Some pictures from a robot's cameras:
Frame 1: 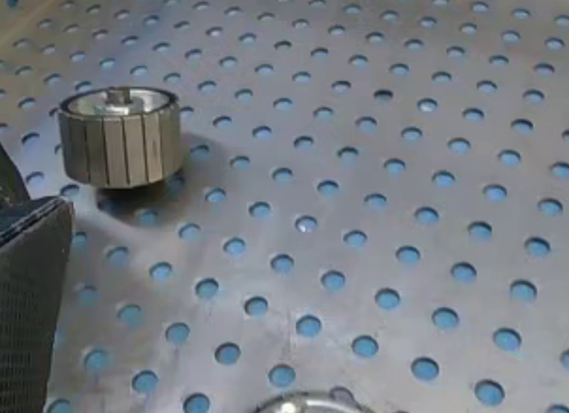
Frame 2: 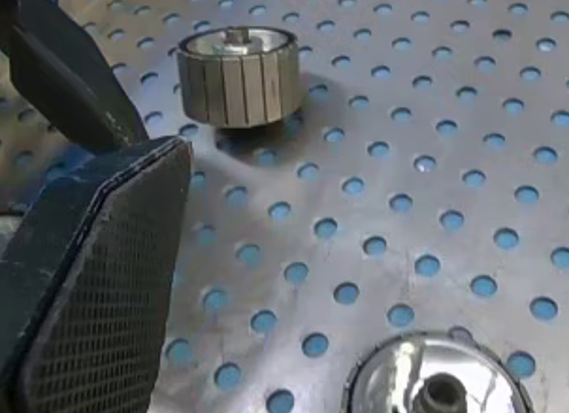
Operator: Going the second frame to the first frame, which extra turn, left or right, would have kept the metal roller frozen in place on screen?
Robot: left
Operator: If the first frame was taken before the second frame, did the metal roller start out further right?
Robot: no
